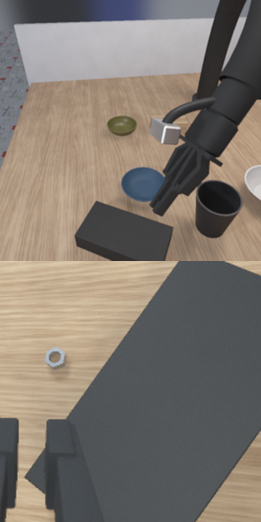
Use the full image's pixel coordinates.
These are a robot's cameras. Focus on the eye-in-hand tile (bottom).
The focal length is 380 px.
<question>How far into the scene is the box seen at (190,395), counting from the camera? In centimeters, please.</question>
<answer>20.8</answer>
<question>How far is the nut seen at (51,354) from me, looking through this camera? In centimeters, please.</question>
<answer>25.6</answer>
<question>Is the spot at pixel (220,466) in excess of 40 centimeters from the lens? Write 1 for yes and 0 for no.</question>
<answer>0</answer>
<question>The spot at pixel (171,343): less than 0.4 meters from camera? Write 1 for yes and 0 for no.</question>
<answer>1</answer>
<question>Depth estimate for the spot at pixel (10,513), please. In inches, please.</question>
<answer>9.1</answer>
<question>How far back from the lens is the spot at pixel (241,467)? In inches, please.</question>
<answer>9.2</answer>
